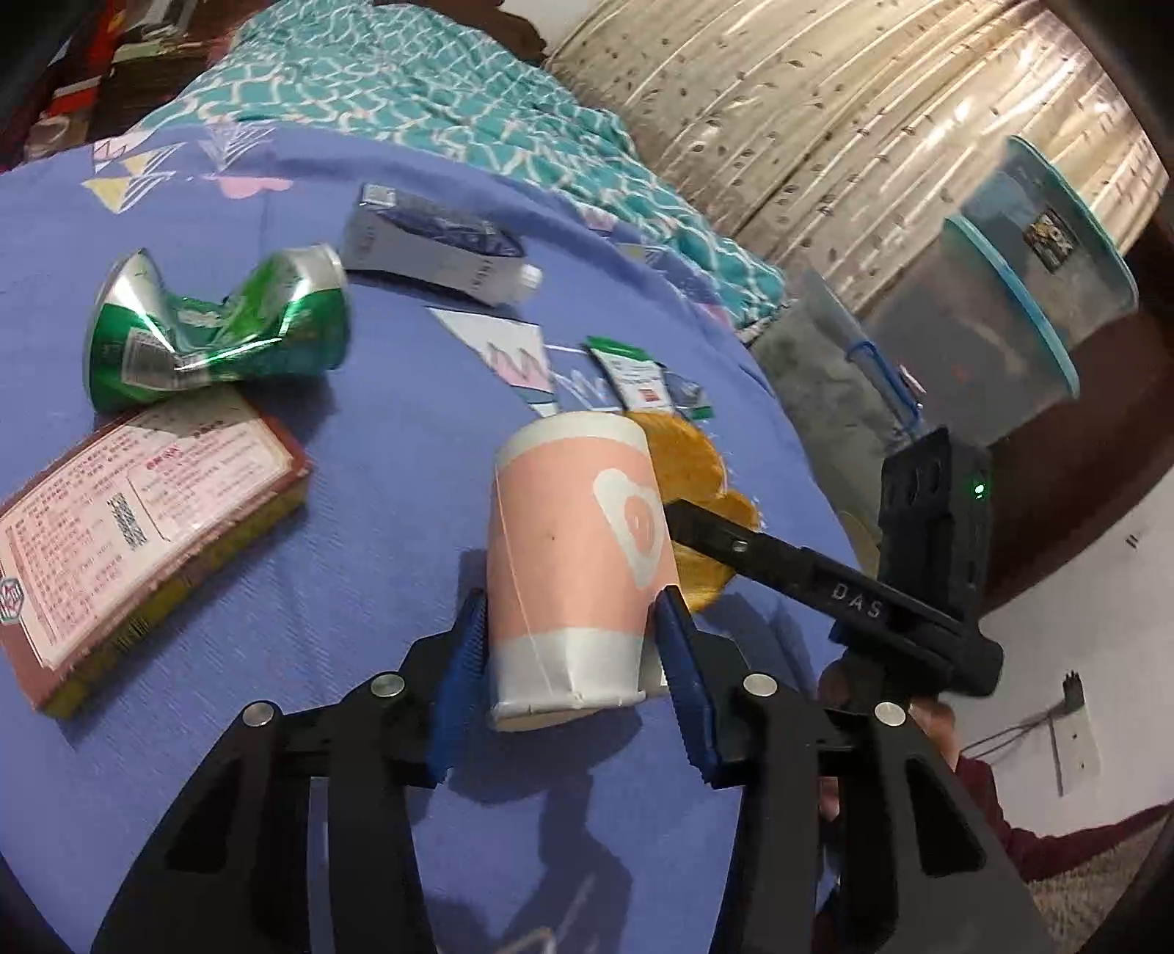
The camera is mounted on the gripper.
Q1. Before I pick it up, is the pink paper cup wider than 72 mm?
A1. no

Q2. Determine the distance from the purple cloth near [585, 836] to the pink paper cup near [580, 548]. Reply in plain English.
A2. I get 117 mm.

